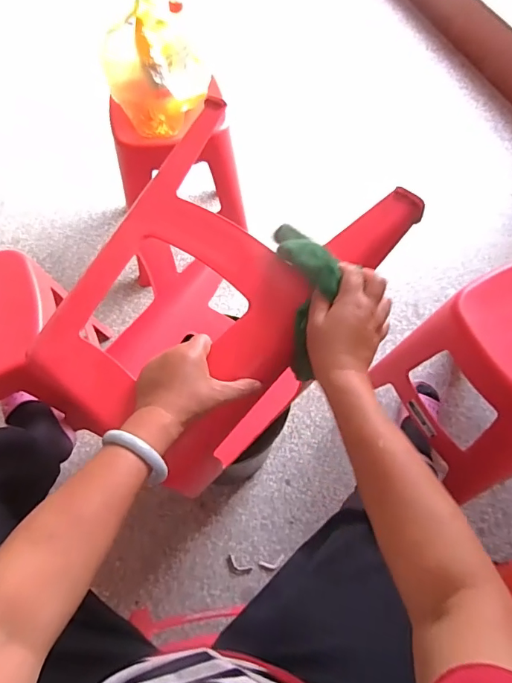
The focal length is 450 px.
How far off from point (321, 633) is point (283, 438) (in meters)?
0.597

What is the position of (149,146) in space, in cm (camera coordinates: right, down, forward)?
(-24.3, -44.6, 98.8)

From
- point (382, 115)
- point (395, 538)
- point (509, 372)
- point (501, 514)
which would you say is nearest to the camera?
point (395, 538)

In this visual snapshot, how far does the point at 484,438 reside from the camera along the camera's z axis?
0.852 meters

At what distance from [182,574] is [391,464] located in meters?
0.779

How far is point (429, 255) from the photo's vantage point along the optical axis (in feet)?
4.670

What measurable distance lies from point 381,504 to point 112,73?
3.119 feet

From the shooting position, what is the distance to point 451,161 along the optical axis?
5.303 feet

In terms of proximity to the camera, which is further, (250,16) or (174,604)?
(250,16)

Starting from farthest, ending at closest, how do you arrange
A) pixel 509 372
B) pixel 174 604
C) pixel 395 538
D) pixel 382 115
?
pixel 382 115 > pixel 174 604 > pixel 509 372 > pixel 395 538

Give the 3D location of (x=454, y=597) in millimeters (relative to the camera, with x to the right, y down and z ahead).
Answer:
(146, 189, 355)

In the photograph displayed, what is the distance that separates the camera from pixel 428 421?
98.7 centimetres

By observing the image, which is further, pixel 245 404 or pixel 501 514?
pixel 501 514

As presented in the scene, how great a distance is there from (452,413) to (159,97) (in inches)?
41.07

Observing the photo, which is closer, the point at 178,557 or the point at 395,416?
the point at 178,557

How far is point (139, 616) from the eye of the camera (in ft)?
3.217

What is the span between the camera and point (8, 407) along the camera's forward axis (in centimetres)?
88.6

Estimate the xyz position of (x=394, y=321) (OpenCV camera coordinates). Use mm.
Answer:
(386, -60, 1291)

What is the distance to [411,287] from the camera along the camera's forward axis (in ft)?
4.308

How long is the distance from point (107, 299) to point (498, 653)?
121.6 cm

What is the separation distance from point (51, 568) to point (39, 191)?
4.839ft

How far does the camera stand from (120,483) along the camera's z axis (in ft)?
1.329

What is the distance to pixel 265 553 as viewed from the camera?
3.419ft
